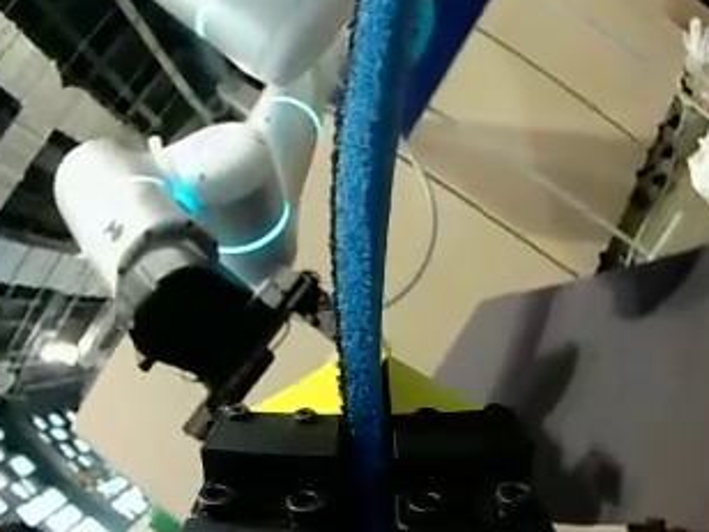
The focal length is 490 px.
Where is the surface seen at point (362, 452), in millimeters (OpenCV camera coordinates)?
(1, 36, 88)

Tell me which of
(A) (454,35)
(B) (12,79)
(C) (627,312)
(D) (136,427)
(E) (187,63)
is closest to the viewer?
(C) (627,312)

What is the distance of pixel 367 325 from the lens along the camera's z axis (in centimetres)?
8.0

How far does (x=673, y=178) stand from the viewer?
1.983m

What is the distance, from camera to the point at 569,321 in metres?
0.548

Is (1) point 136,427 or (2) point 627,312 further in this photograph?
(1) point 136,427

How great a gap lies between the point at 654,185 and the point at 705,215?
0.616 metres

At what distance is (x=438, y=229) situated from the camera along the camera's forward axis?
2.176 m

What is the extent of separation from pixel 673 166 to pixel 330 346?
6.335 feet

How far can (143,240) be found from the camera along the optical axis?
329 mm

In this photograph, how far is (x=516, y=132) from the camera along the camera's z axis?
7.152 feet

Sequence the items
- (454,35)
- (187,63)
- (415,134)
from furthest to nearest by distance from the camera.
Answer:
(187,63) → (415,134) → (454,35)

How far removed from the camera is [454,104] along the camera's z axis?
7.114 ft

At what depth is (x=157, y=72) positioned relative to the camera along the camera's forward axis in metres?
5.715

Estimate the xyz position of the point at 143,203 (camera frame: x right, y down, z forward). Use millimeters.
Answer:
(-164, -43, 351)

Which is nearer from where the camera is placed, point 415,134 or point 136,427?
point 415,134

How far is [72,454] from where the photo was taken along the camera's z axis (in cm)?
602.3

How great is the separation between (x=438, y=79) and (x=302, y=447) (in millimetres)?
1890

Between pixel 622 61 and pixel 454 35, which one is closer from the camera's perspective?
pixel 454 35

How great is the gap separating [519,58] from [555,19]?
0.348 meters

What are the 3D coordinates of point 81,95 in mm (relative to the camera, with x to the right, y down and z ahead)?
(-3241, -1853, 4814)

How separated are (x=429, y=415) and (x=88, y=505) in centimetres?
802.2

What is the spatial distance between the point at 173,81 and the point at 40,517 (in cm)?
702.0
